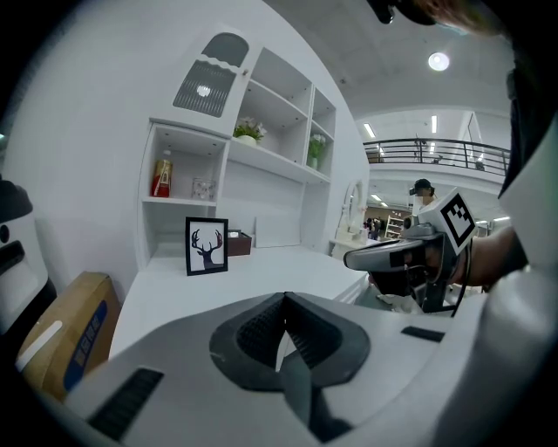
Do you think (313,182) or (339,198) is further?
(339,198)

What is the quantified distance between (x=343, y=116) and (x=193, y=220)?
182.0 centimetres

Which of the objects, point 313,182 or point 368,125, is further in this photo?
point 368,125

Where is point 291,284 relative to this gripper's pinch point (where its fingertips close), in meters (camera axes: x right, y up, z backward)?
(0.032, -0.164, -0.359)

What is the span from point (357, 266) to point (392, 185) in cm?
479.7

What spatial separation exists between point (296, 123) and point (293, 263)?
84.0cm

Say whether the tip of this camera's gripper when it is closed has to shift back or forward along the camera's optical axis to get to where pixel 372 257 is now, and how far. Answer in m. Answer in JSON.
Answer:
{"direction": "forward", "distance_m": 0.030}

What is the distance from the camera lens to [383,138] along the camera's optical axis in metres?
3.189

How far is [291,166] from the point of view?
667mm

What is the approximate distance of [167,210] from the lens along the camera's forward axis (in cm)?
52.5

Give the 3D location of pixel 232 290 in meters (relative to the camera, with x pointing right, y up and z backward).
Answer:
(-0.153, -0.201, -0.376)

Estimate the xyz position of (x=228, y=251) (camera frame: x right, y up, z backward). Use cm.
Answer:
(-25.8, -12.6, -61.9)

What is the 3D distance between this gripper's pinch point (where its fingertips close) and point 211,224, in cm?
42.6

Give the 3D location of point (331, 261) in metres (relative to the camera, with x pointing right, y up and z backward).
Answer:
(0.316, -0.220, -0.777)

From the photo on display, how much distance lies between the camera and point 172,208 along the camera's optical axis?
53.7cm

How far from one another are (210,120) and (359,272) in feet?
3.172

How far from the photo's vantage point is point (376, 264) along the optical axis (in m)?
0.137

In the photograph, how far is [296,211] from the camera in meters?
1.054

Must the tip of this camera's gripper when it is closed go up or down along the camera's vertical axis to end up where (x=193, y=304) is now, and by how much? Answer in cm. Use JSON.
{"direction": "down", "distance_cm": 14.9}

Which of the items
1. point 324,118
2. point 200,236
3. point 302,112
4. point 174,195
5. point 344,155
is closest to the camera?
point 200,236

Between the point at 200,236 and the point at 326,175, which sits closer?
the point at 200,236

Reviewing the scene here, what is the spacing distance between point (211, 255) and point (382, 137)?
5.429 meters

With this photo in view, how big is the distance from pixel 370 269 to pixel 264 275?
429mm

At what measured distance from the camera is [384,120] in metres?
2.823

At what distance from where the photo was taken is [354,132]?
142.6 cm

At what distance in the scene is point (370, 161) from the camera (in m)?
3.492

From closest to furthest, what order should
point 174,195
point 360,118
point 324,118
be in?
1. point 174,195
2. point 324,118
3. point 360,118
